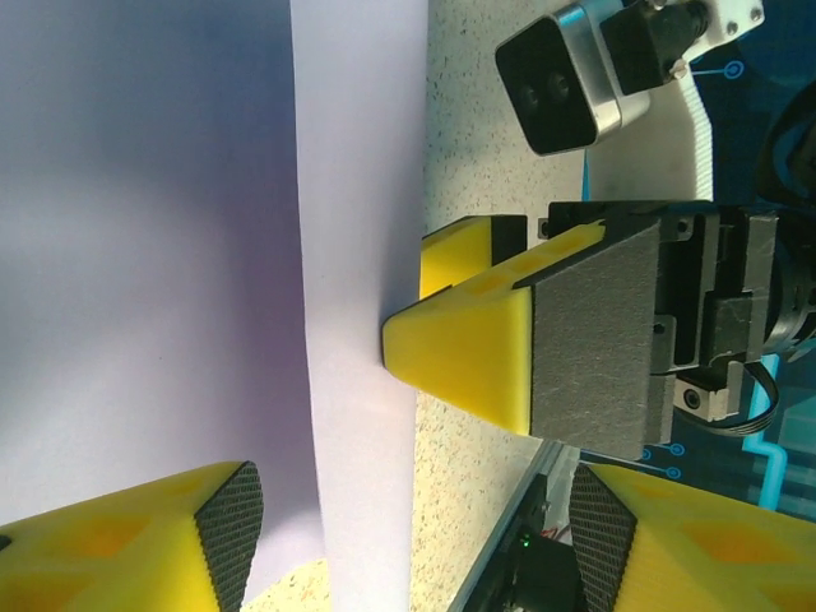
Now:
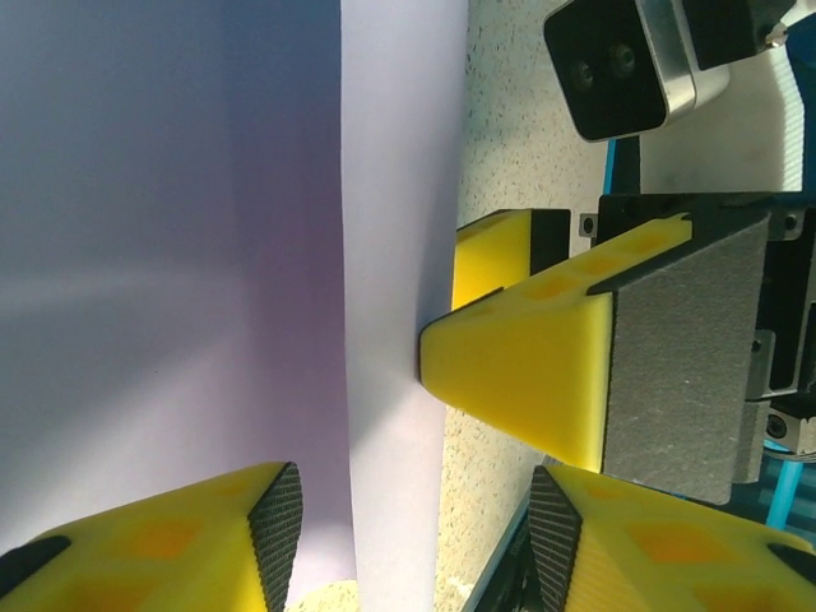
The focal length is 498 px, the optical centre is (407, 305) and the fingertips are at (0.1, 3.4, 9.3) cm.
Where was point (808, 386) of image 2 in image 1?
[710, 362]
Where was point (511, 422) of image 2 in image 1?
[458, 396]
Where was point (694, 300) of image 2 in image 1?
[599, 291]
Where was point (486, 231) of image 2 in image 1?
[451, 236]
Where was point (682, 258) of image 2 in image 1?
[588, 257]
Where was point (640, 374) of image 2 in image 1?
[558, 352]
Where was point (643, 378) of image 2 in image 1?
[560, 355]
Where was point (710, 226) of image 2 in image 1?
[616, 230]
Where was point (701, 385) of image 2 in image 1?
[610, 361]
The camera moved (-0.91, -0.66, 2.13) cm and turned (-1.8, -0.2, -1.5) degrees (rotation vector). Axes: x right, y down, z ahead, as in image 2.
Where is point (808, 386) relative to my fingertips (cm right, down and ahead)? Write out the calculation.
In image 1: (710, 362)
Lens distortion: small
With the camera's turn undone = (710, 362) rotated by (1.8, 0.2, 1.5) degrees = (710, 354)
Disparity in x = 710 - 808 = -98 px
Pixels from centre = 710 - 407 = 303 px
Depth = (focal length * move right - pixels from centre * move ahead) / disparity = (498 * (-0.91) - 303 * 2.13) / (-98) = (-453.18 - 645.39) / (-98) = -1098.57 / (-98) = 11.2 cm
Right of the camera ~ 9.2 cm
Down from the camera ~ 1.9 cm
From the fingertips = (right, down, depth) - fingertips = (9.2, 1.9, 11.2) - (0.1, 3.4, 9.3) = (9.1, -1.5, 1.9) cm
Is that point where the fingertips would close? no
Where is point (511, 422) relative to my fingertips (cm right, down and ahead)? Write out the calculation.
In image 1: (458, 396)
Lens distortion: small
With the camera's turn undone = (458, 396) rotated by (1.8, 0.2, 1.5) degrees = (457, 381)
Disparity in x = 457 - 511 = -54 px
Pixels from centre = 457 - 407 = 50 px
Depth = (focal length * move right - pixels from centre * move ahead) / disparity = (498 * (-0.91) - 50 * 2.13) / (-54) = (-453.18 - 106.5) / (-54) = -559.68 / (-54) = 10.4 cm
Right of the camera = (x - centre x) * depth / focal length = (511 - 407) * 10.4 / 498 = 2.2 cm
Down from the camera = (y - centre y) * depth / focal length = (422 - 305) * 10.4 / 498 = 2.4 cm
From the fingertips = (right, down, depth) - fingertips = (2.2, 2.4, 10.4) - (0.1, 3.4, 9.3) = (2.1, -1.0, 1.1) cm
Is that point where the fingertips would close? maybe
